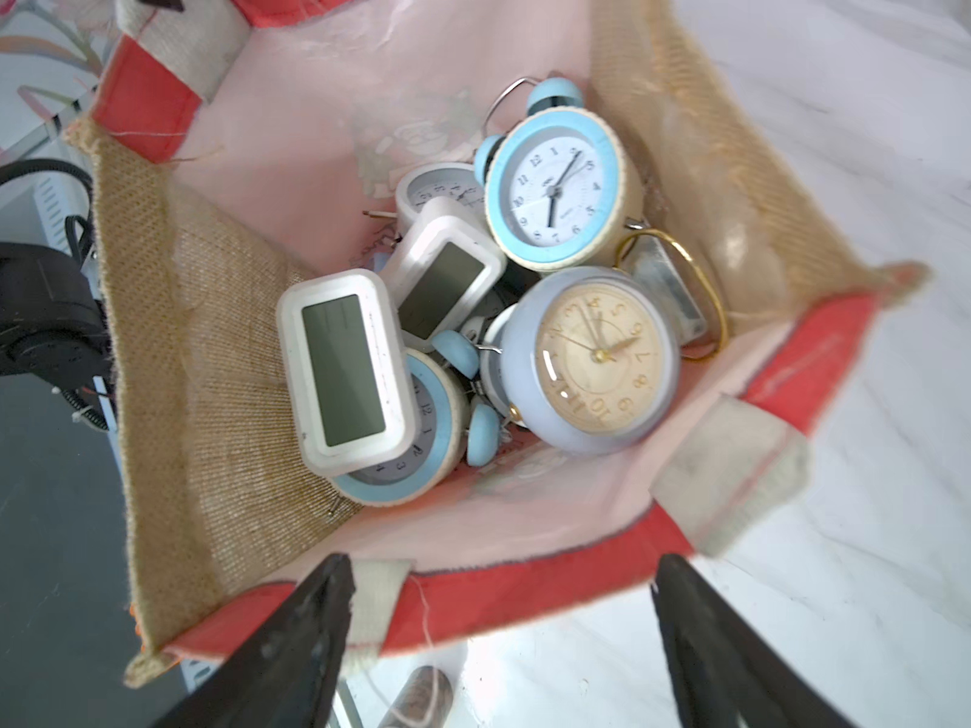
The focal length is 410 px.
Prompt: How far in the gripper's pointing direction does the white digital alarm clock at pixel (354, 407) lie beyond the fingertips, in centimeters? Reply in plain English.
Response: Around 9.9 centimeters forward.

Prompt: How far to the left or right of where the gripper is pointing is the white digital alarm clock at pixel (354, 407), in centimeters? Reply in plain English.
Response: 7.1 centimeters left or so.

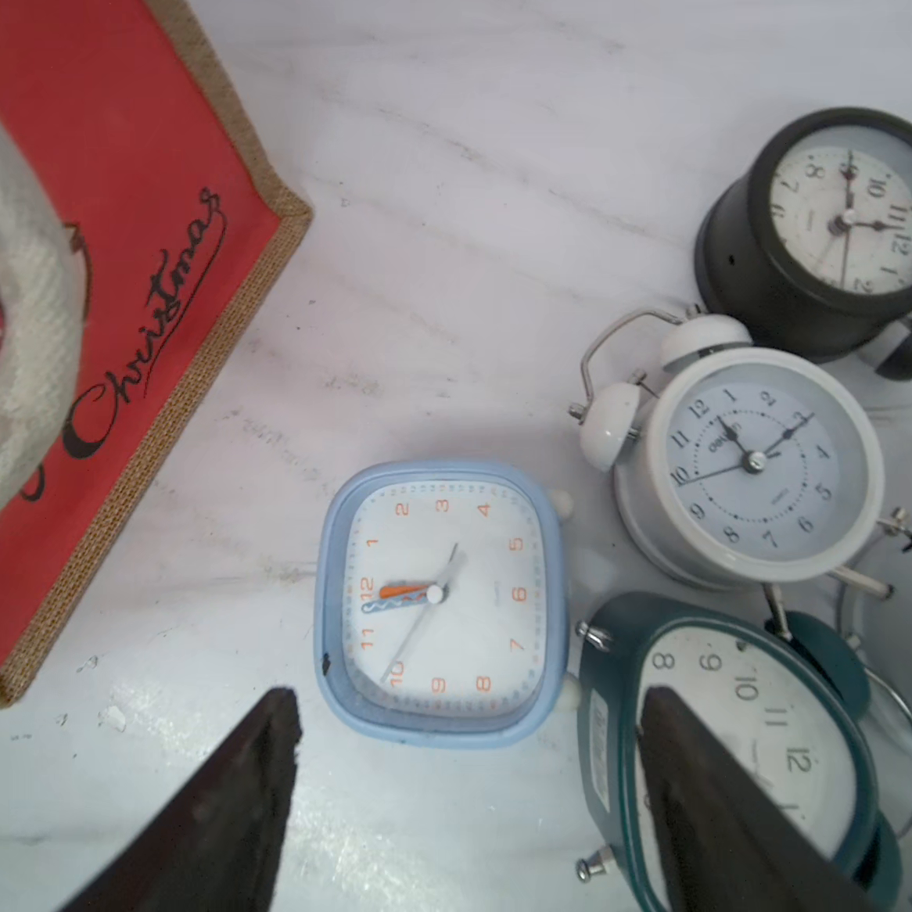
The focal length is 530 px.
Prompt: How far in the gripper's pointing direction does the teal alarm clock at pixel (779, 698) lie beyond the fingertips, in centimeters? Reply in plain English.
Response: Around 5.3 centimeters forward.

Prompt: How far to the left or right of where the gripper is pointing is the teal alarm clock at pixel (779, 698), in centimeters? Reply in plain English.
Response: 10.0 centimeters right or so.

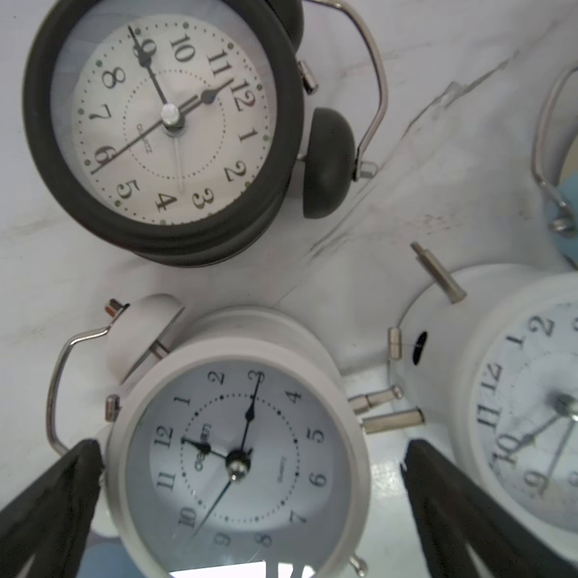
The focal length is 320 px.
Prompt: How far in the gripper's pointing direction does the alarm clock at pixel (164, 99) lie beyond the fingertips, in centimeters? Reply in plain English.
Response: Around 4.7 centimeters forward.

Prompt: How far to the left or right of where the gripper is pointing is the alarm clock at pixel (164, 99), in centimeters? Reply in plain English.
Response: 2.8 centimeters left or so.

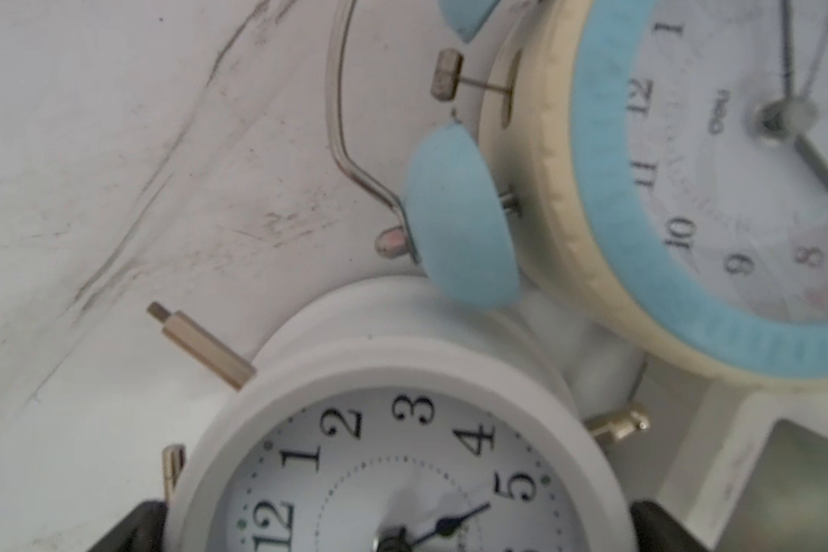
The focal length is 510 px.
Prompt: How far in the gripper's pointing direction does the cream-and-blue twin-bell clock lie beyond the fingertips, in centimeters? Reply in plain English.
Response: Around 2.0 centimeters forward.

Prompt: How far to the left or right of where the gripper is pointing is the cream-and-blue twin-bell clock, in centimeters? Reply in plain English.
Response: 6.2 centimeters right or so.

